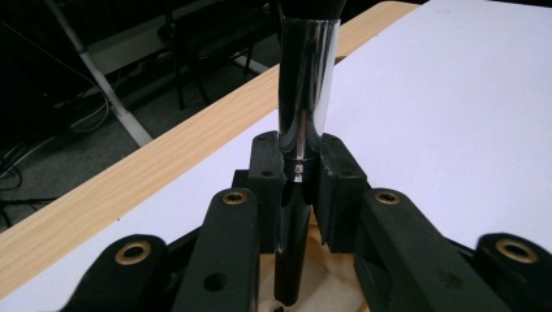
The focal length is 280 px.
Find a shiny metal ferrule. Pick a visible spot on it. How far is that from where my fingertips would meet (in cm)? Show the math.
Where the fingertips would meet: pixel (301, 161), depth ≈ 11.2 cm
Shiny metal ferrule: pixel (309, 35), depth ≈ 7.2 cm
Ahead = object depth - fingertip depth = 7.2 - 11.2 = -4.0 cm
Right of the fingertips ≈ -0.1 cm
Down from the fingertips ≈ -3.3 cm
Straight-line distance = √(ahead² + right² + down²) = √((-4.0)² + (-0.1)² + (-3.3)²) = 5.2 cm
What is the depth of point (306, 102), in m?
0.083
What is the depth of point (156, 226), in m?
0.236
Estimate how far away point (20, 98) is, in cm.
121.3
